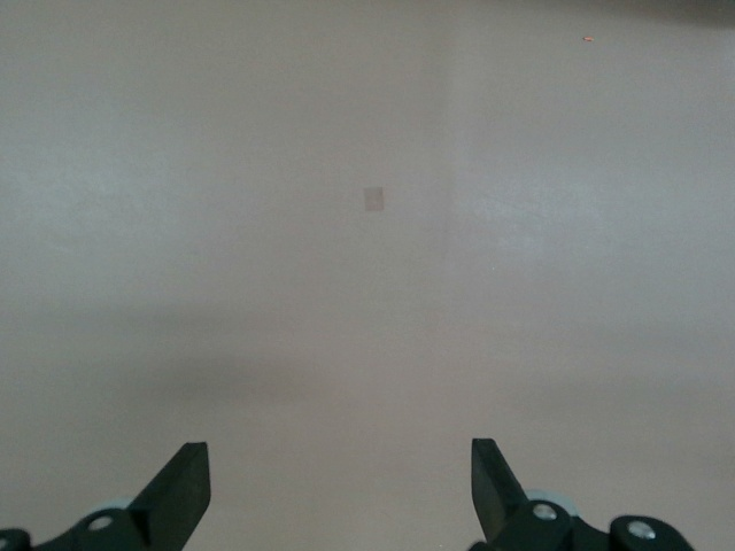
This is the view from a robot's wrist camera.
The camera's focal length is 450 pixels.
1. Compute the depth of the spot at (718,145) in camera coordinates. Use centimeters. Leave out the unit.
57.5
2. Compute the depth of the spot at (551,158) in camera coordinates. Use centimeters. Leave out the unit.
56.8
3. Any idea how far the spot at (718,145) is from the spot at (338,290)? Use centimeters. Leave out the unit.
53.0
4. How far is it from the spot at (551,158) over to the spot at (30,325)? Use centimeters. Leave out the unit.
69.7
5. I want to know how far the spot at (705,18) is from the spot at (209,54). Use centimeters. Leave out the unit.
62.7
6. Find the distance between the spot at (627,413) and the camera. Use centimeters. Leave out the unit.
59.7
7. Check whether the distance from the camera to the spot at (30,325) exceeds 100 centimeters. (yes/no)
No
